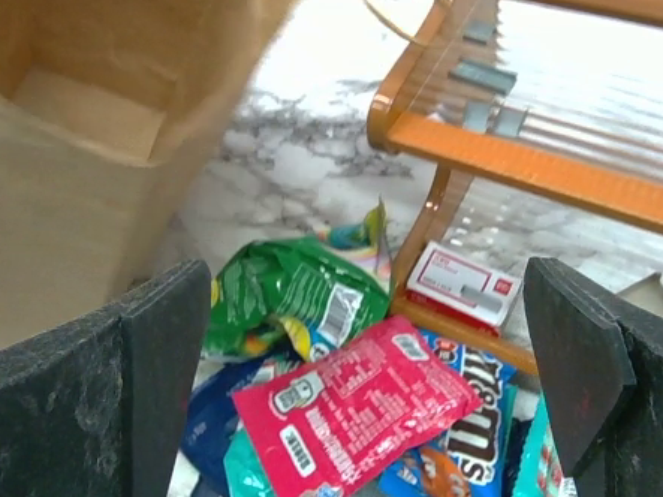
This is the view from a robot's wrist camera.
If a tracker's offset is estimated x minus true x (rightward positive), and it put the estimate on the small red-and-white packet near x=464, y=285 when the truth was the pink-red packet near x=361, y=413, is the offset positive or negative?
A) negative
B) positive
B)
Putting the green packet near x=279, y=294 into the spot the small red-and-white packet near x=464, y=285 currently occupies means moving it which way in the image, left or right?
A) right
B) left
A)
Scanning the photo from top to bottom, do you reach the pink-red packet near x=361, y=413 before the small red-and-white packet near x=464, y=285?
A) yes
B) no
B)
